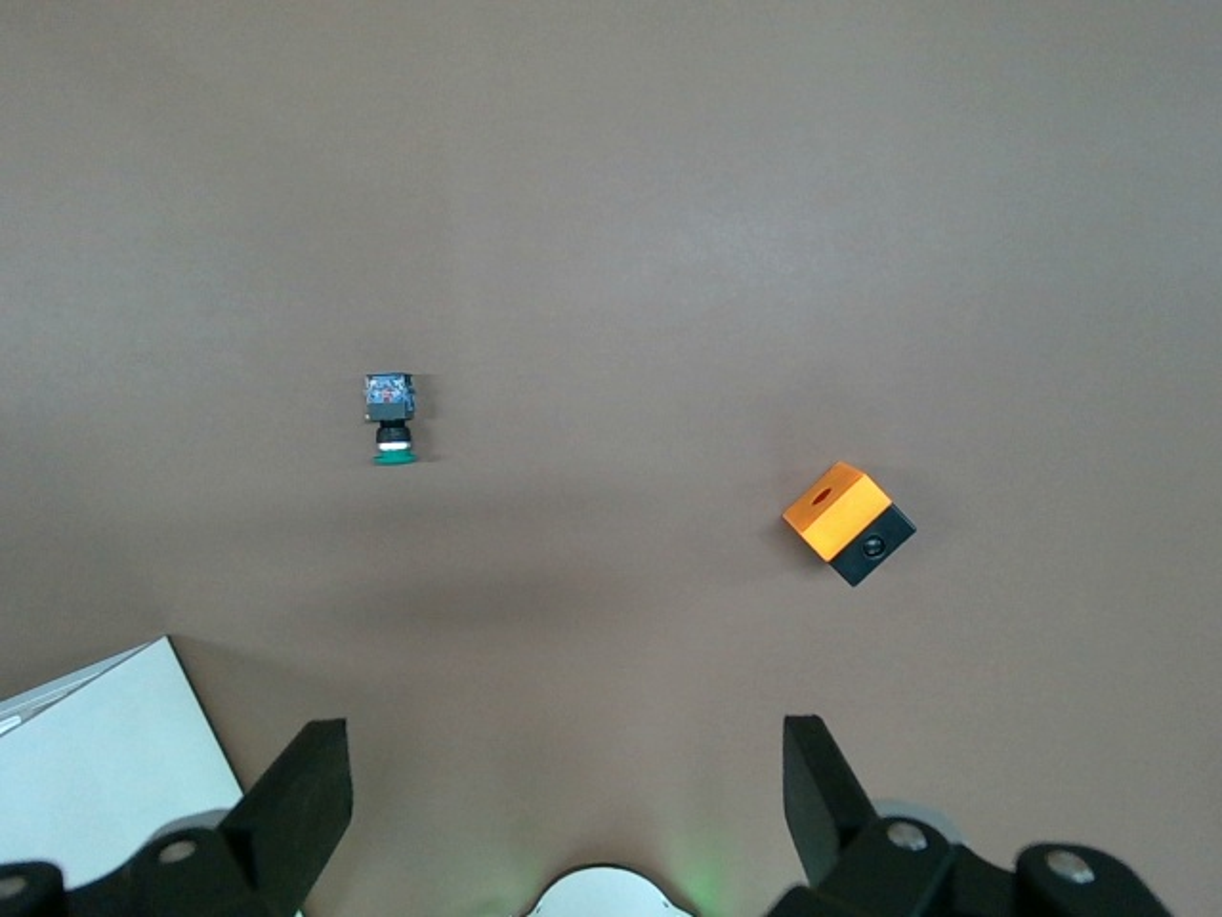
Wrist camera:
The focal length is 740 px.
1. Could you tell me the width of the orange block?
3 in
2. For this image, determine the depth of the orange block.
23 in
